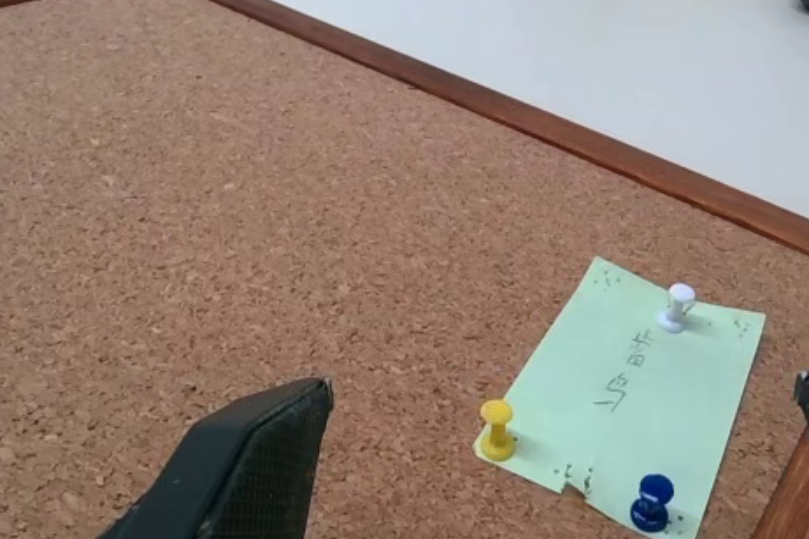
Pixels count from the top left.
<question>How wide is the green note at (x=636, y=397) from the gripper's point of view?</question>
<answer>Maybe 0.050 m.</answer>
